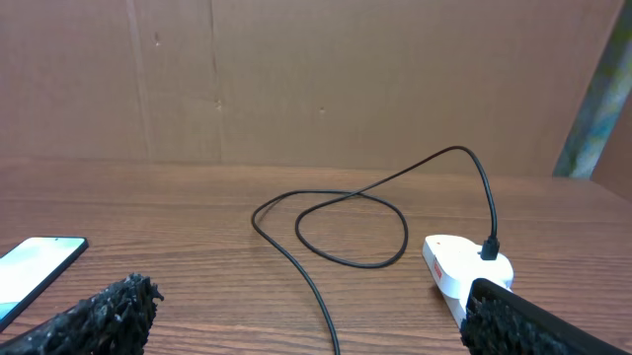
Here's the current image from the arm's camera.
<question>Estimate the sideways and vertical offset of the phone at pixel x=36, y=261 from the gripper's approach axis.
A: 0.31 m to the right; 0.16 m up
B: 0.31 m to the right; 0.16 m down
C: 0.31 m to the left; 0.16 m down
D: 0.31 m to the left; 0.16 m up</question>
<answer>C: 0.31 m to the left; 0.16 m down</answer>
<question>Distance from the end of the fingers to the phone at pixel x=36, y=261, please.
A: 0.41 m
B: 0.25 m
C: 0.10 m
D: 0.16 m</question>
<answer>A: 0.41 m</answer>
